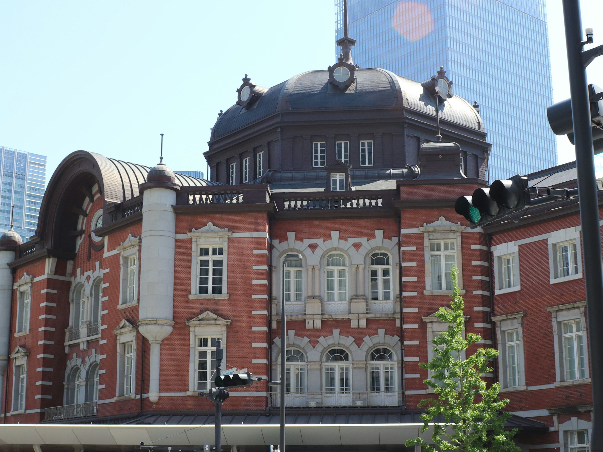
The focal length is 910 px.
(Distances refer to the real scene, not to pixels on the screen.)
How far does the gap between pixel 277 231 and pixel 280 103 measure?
974 centimetres

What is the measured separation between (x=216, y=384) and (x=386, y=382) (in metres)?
14.0

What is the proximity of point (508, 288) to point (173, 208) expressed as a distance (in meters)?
14.3

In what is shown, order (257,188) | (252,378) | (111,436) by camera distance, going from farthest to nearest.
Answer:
(257,188), (111,436), (252,378)

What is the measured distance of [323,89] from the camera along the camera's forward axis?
4712 cm

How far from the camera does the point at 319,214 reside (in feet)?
128

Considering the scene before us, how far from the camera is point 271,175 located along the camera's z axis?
150 feet

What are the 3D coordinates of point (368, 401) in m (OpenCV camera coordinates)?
(2.71, 7.10, 36.99)

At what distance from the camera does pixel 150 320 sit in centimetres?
3725

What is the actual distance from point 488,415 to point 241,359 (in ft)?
36.6

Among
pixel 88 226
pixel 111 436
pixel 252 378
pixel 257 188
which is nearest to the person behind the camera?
pixel 252 378

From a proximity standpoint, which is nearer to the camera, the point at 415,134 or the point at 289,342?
the point at 289,342

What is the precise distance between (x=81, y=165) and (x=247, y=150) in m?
8.85

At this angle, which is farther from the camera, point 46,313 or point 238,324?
point 46,313

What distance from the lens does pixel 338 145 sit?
151ft

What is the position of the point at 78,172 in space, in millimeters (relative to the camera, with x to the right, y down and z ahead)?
(-11187, -2661, 45328)

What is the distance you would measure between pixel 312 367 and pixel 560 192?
91.5ft

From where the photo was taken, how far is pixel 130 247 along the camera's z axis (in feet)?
133

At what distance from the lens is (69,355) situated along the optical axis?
45.3 meters

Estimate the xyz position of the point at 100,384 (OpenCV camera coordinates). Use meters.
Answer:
(-9.10, 7.18, 41.16)

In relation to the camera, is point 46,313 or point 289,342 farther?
point 46,313

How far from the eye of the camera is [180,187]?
3915 centimetres

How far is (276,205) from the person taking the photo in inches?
1542
